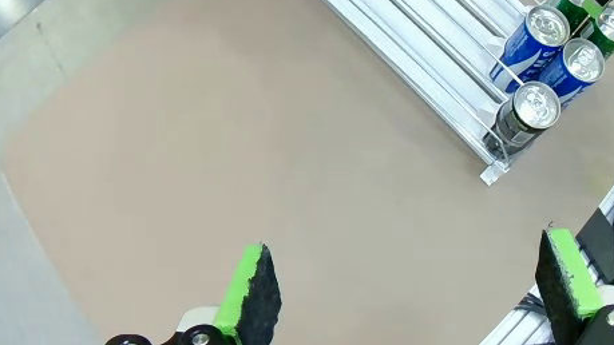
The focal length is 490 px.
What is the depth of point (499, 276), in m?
0.541
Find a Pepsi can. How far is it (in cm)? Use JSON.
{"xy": [541, 35], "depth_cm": 49.1}
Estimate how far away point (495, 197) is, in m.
0.574
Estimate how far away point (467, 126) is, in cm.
59.3
